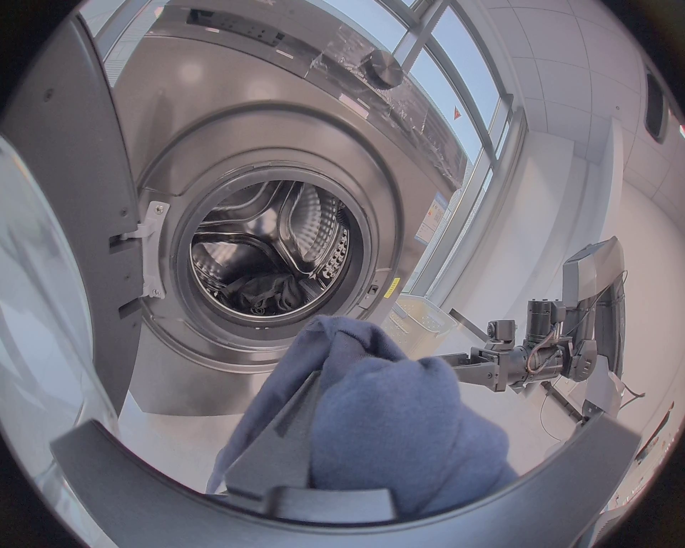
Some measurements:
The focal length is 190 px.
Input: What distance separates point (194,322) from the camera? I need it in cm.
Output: 23.2 centimeters
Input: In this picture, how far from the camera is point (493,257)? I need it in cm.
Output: 186.6 centimeters
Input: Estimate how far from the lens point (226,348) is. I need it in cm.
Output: 28.1 centimeters
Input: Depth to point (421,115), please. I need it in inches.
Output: 8.8 inches
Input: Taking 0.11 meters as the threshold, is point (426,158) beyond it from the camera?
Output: yes
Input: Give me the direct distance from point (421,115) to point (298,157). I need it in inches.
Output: 8.4 inches
